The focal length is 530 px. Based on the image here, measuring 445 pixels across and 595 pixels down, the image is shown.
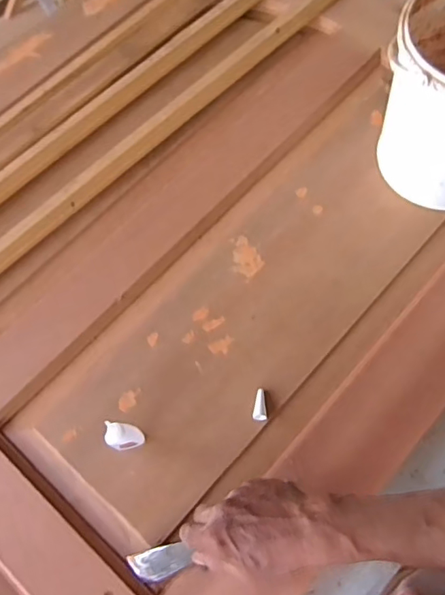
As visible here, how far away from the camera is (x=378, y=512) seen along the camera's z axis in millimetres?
429

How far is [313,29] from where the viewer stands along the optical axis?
841mm

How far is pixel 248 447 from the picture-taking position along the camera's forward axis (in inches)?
22.18

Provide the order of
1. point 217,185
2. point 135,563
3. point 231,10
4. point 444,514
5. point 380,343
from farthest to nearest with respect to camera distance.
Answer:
point 231,10, point 217,185, point 380,343, point 135,563, point 444,514

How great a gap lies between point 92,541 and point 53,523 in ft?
0.153

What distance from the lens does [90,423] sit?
59.4 centimetres

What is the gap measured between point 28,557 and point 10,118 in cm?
56.6

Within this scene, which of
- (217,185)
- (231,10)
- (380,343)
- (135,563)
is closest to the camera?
(135,563)

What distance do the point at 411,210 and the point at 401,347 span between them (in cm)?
19.3

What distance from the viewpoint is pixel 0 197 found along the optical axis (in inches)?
28.79

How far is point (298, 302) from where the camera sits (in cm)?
63.8

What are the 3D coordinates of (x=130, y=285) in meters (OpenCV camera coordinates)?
(-0.115, -0.014, 0.679)

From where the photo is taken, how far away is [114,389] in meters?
0.612

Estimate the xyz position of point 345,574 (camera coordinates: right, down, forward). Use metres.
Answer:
(0.129, 0.291, 0.528)

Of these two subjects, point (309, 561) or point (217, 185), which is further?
point (217, 185)

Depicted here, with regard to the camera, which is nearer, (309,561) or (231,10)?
(309,561)

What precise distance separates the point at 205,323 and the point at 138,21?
19.92 inches

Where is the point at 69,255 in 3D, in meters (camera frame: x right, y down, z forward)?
(-0.195, -0.052, 0.696)

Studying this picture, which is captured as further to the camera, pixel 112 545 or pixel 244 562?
pixel 112 545

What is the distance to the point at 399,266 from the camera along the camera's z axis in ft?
2.125

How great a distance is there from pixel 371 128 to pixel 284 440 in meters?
0.444

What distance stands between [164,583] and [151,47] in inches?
28.43

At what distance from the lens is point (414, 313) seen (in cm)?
61.3
